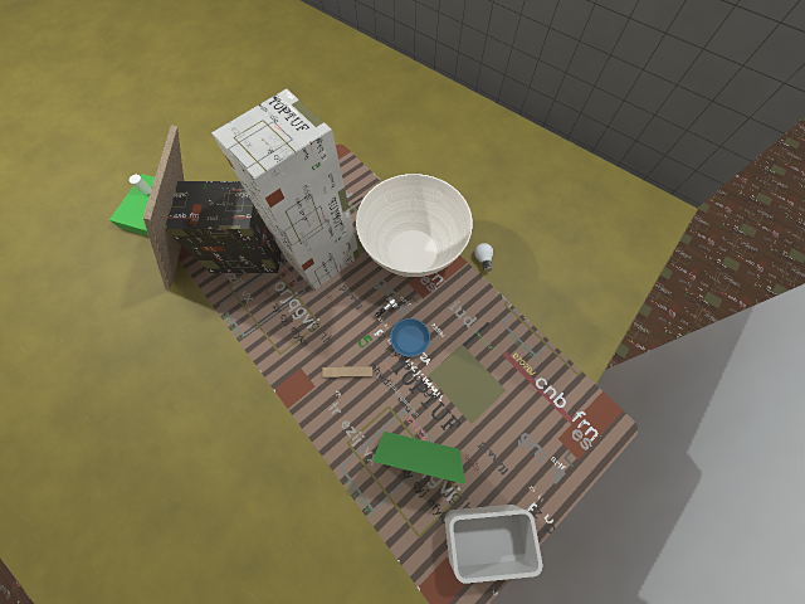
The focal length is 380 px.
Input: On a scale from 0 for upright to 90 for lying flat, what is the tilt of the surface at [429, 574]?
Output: 90 deg
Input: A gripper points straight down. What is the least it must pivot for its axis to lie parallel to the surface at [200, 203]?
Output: 90 deg
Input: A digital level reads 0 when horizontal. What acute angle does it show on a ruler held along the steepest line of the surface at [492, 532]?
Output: 0 deg
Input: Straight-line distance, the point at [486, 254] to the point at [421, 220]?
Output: 116 mm
